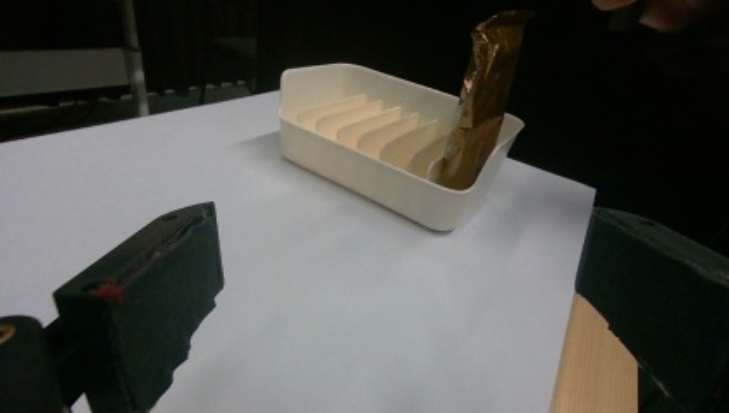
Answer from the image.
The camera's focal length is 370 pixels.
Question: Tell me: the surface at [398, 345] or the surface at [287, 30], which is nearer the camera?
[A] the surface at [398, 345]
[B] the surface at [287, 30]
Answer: A

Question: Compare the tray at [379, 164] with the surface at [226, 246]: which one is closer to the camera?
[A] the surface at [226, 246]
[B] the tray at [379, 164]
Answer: A

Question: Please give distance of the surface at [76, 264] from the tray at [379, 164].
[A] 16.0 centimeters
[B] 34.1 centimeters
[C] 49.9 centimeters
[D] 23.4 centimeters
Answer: D

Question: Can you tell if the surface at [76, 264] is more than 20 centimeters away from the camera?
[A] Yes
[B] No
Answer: A

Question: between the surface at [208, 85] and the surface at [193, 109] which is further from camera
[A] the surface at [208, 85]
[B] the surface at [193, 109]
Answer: A

